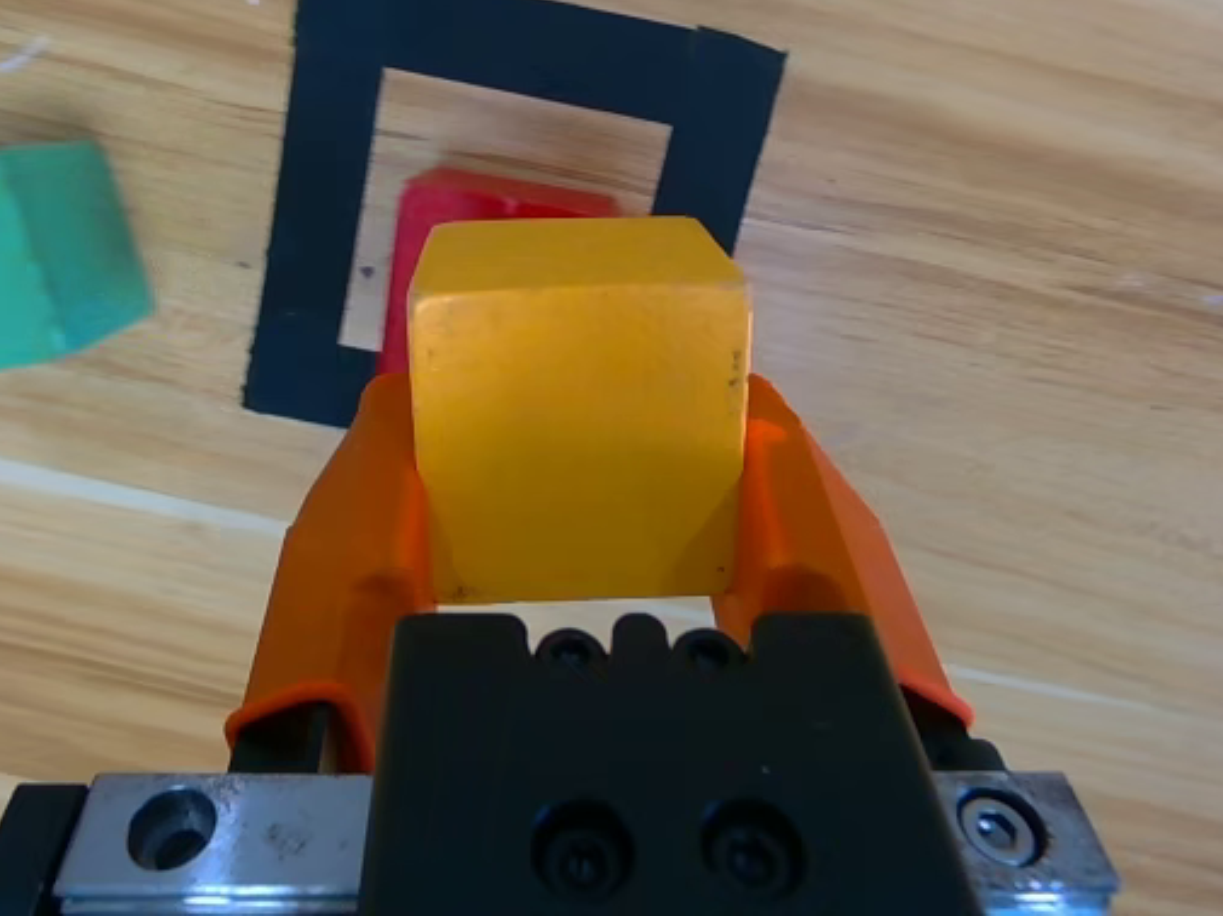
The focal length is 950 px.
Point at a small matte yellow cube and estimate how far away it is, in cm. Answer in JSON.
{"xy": [582, 347], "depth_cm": 10.7}
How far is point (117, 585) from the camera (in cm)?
23.7
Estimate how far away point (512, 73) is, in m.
0.201
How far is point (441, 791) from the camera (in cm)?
6.7
